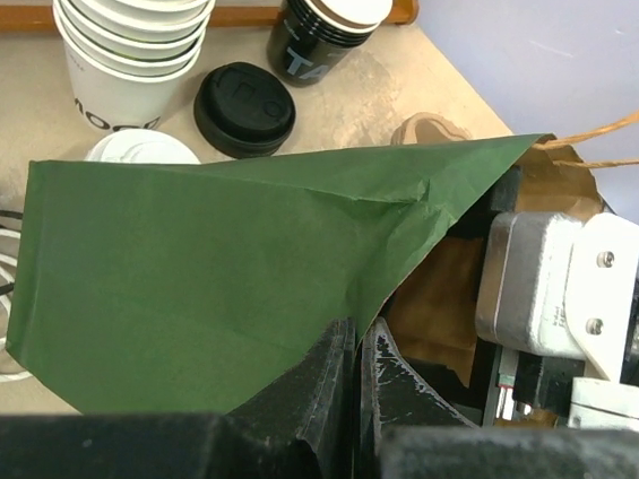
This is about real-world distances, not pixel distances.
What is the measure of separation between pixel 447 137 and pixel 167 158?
279 mm

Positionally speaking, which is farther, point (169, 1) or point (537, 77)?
point (537, 77)

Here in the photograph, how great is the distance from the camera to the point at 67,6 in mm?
295

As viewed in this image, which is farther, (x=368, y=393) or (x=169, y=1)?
(x=169, y=1)

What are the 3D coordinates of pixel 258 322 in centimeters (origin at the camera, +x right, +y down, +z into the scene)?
(-2.0, 2.8, 16.7)

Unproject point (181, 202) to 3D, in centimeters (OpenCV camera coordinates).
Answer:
(-5.2, -1.4, 19.4)

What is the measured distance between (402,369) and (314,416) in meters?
0.027

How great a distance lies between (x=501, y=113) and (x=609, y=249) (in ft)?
2.081

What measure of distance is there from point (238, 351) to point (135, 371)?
56 mm

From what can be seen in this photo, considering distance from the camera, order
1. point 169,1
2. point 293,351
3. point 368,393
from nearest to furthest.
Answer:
point 368,393
point 293,351
point 169,1

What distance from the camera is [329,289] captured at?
0.151m

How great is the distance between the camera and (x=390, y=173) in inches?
5.95

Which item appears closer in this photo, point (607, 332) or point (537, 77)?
point (607, 332)

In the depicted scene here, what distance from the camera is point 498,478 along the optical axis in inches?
1.14

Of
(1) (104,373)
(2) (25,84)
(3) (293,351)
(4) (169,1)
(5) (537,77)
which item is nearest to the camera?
(3) (293,351)

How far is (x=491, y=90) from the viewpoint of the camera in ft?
2.271

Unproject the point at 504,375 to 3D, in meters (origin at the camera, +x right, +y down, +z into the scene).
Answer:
(0.072, 0.053, 0.180)

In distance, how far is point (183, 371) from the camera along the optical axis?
0.609 feet

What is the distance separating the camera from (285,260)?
0.529ft

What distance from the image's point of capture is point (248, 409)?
80 millimetres

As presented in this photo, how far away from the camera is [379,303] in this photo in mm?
131

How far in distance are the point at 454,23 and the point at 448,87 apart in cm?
10.0

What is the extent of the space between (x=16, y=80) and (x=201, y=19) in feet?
0.624
